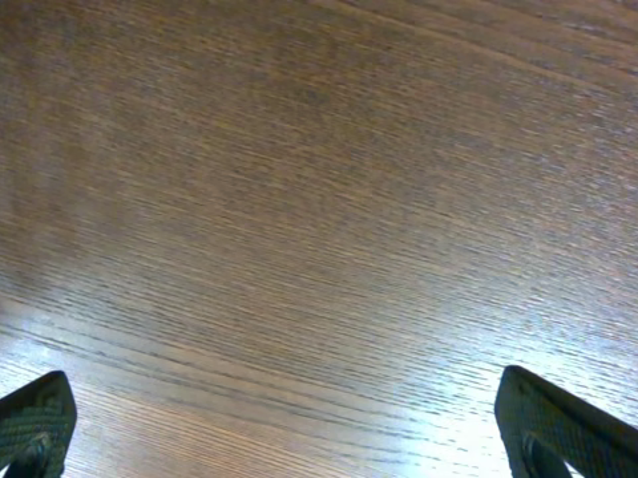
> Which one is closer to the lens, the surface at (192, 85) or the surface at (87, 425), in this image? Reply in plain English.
Comparing the surface at (192, 85) with the surface at (87, 425), the nearer to the camera is the surface at (192, 85).
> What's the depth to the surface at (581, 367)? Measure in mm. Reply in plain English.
From the viewpoint of this photo, the surface at (581, 367) is 173 millimeters away.
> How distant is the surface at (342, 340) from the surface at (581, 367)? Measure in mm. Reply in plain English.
The actual distance between the surface at (581, 367) and the surface at (342, 340) is close to 93 millimeters.
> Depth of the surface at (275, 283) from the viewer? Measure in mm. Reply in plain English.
The surface at (275, 283) has a depth from the camera of 170 millimeters.
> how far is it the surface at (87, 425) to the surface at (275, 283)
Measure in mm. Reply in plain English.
The straight-line distance between the surface at (87, 425) and the surface at (275, 283) is 124 millimeters.
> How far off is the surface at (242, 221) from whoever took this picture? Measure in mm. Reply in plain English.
The surface at (242, 221) is at a depth of 163 millimeters.
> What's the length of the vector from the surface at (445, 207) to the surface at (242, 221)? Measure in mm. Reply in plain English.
A string stretched from the surface at (445, 207) to the surface at (242, 221) would measure 74 millimeters.
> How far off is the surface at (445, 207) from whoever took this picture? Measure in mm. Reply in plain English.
Seen from the camera, the surface at (445, 207) lies at a depth of 156 millimeters.
